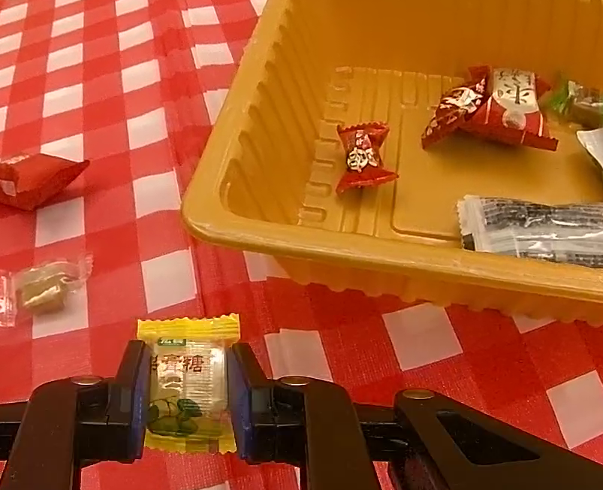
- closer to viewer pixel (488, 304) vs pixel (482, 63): pixel (488, 304)
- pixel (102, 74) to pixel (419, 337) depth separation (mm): 123
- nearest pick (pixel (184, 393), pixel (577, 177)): pixel (184, 393)
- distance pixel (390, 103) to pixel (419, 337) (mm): 148
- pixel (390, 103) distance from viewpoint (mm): 319
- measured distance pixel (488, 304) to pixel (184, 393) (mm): 151
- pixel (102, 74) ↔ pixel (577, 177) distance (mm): 307
